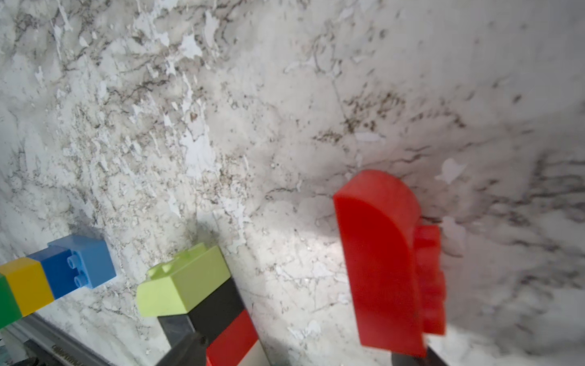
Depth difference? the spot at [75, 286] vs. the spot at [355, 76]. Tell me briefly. 121 millimetres, approximately.
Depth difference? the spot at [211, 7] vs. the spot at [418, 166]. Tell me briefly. 26 millimetres, approximately.
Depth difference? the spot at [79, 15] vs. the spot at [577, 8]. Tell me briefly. 97 millimetres, approximately.
